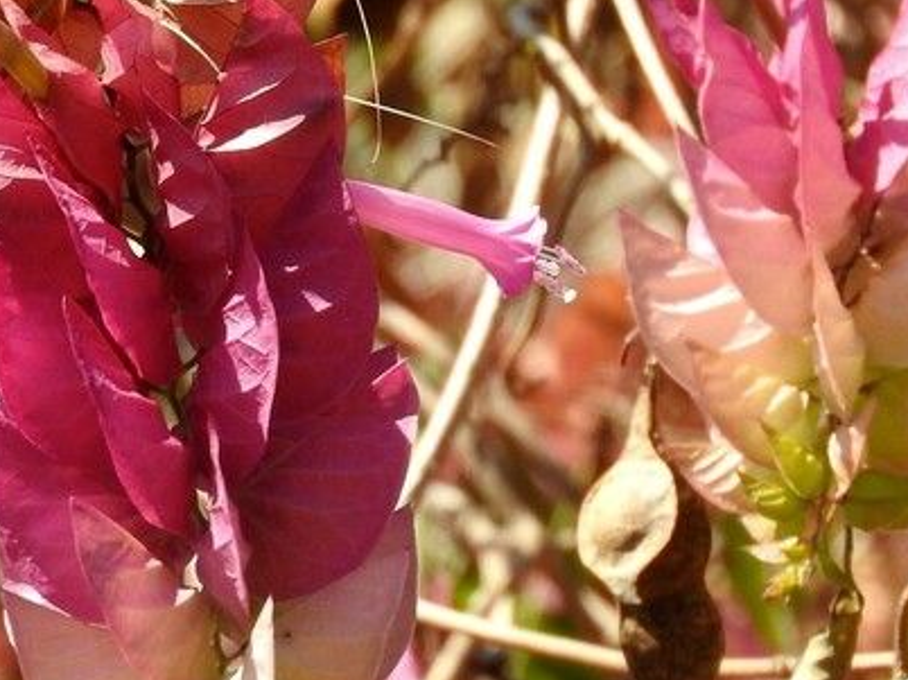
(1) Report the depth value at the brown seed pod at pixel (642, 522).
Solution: 0.349m
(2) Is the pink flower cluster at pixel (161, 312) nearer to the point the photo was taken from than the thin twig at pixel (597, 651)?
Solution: yes
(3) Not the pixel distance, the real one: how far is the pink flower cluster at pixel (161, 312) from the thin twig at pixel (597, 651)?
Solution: 0.096m
